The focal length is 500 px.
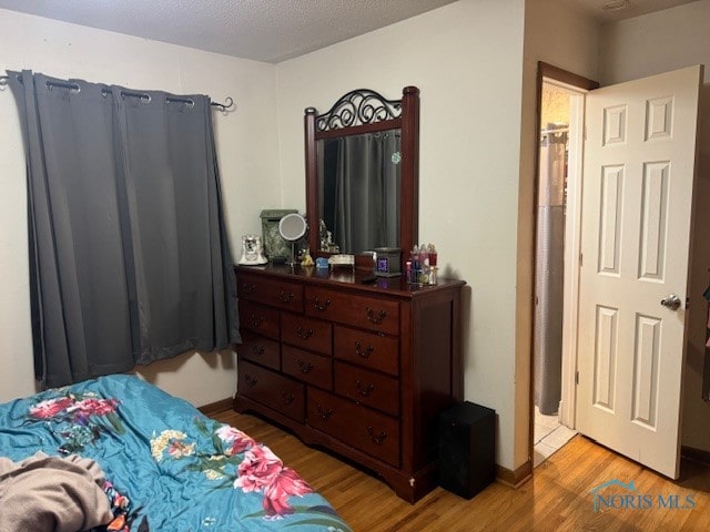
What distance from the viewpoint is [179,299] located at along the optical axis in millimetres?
3062

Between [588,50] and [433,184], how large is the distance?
112 cm

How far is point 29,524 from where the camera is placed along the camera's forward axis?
1.07m

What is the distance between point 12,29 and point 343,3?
1.65 metres

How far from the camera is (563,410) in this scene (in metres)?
3.13

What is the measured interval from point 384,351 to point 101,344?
1604 mm

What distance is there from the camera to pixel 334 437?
2750 mm

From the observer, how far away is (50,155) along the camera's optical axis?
254cm

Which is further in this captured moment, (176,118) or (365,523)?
(176,118)

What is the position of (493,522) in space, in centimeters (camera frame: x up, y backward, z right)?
(-116, -224, 62)

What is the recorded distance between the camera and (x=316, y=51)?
3.24 meters

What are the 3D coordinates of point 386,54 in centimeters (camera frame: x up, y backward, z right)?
(119, -282, 18)

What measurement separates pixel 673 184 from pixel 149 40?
2957 mm

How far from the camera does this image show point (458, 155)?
2529 millimetres

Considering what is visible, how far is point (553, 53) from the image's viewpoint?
8.00 ft

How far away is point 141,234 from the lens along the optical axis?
2.89 m

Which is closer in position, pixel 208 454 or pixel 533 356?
pixel 208 454

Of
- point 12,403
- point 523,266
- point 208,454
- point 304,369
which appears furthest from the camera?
point 304,369

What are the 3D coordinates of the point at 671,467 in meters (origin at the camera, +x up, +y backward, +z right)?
(-1.01, -2.50, 1.59)

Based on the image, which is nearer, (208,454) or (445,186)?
(208,454)

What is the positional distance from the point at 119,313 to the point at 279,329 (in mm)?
905

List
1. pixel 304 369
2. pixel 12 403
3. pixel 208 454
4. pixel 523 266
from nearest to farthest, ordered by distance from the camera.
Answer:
pixel 208 454
pixel 12 403
pixel 523 266
pixel 304 369

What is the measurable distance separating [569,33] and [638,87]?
0.44m
